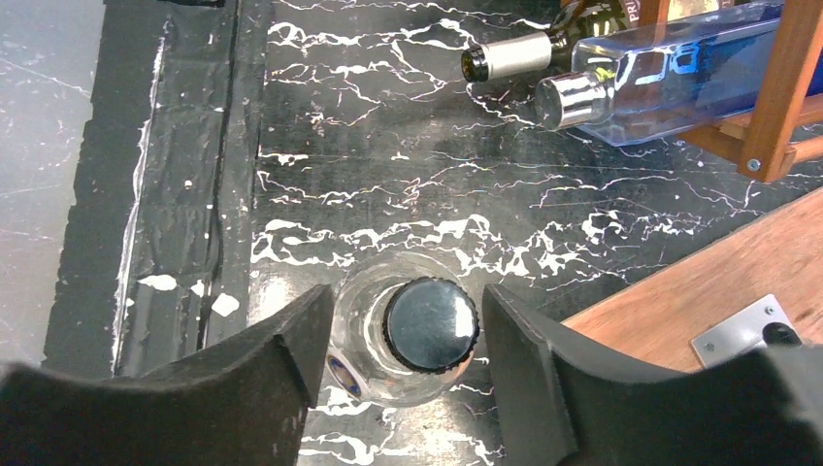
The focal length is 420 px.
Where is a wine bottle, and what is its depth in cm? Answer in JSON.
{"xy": [590, 18], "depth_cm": 34.1}
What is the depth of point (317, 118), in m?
0.404
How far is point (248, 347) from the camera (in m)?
0.087
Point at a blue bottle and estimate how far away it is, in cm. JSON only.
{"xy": [646, 87], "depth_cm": 25.4}
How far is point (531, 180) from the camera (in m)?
0.412
